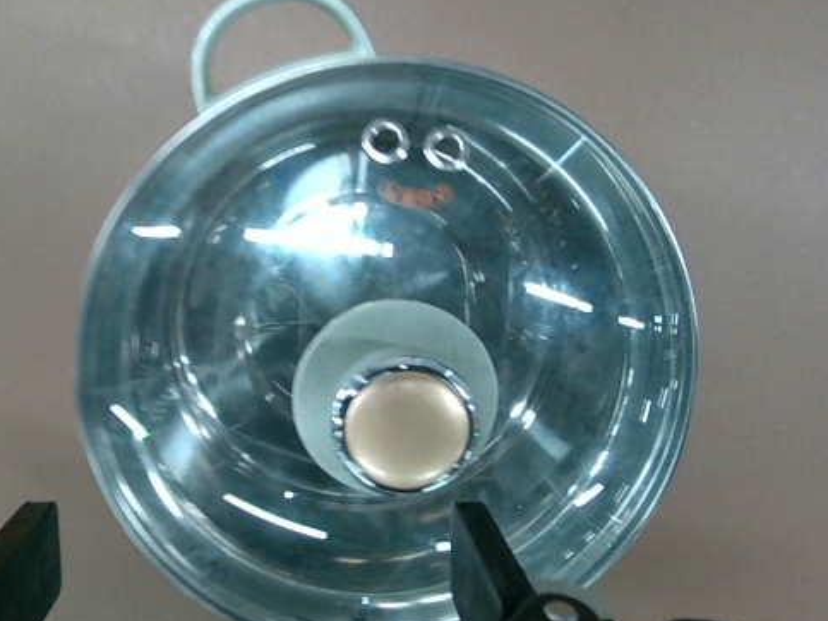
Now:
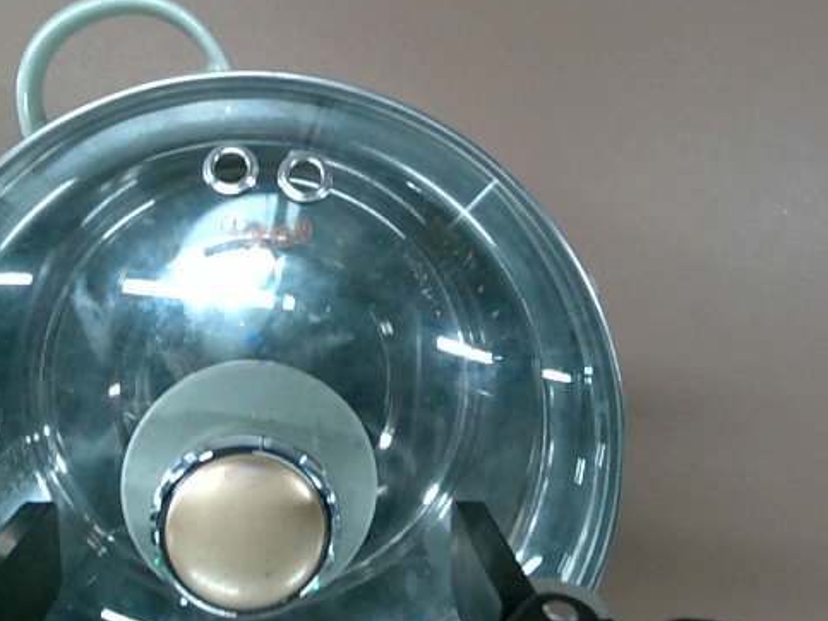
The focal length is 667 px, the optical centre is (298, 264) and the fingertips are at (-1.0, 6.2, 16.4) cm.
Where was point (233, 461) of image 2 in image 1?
[398, 377]
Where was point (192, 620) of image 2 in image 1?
[303, 510]
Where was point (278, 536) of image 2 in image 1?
[433, 433]
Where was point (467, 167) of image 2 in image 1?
[572, 137]
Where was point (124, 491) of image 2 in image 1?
[297, 400]
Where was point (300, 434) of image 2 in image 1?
[443, 358]
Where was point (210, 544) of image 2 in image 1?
[380, 439]
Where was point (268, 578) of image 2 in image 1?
[424, 465]
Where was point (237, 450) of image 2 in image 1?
[399, 368]
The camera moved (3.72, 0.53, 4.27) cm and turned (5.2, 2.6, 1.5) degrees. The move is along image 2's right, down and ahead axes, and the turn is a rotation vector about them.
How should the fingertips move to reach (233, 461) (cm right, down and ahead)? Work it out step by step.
Same point in image 1: (398, 377)
Lens distortion: small
Corrected for the turn = (398, 377) rotated by (-5.2, -2.6, -1.5) degrees = (373, 437)
Shift in x = 373 - 233 = 140 px
Pixels from centre = 373 - 298 = 75 px
Depth = (focal length × move right - pixels from centre × move ahead) / shift = (667 × 3.72 - 75 × 4.27) / 140 = (2481.24 - 320.25) / 140 = 2160.99 / 140 = 15.4 cm
Right of the camera = (x - centre x) × depth / focal length = (233 - 298) × 15.4 / 667 = -1.5 cm
Down from the camera = (y - centre y) × depth / focal length = (461 - 264) × 15.4 / 667 = 4.5 cm
Offset = (right, down, depth) - fingertips = (-1.5, 4.5, 15.4) - (-1.0, 6.2, 16.4) = (-0.5, -1.7, -1.0) cm
Between the fingers? maybe
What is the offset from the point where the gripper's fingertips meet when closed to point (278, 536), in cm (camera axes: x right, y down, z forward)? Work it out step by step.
Same point in image 1: (433, 433)
Lens distortion: small
Corrected for the turn = (433, 433) rotated by (-5.2, -2.6, -1.5) degrees = (410, 494)
Shift in x = 410 - 278 = 132 px
Pixels from centre = 410 - 298 = 112 px
Depth = (focal length × move right - pixels from centre × move ahead) / shift = (667 × 3.72 - 112 × 4.27) / 132 = (2481.24 - 478.24) / 132 = 2003 / 132 = 15.2 cm
Right of the camera = (x - centre x) × depth / focal length = (278 - 298) × 15.2 / 667 = -0.5 cm
Down from the camera = (y - centre y) × depth / focal length = (536 - 264) × 15.2 / 667 = 6.2 cm
Offset = (right, down, depth) - fingertips = (-0.5, 6.2, 15.2) - (-1.0, 6.2, 16.4) = (0.5, 0.0, -1.2) cm
Between the fingers? yes
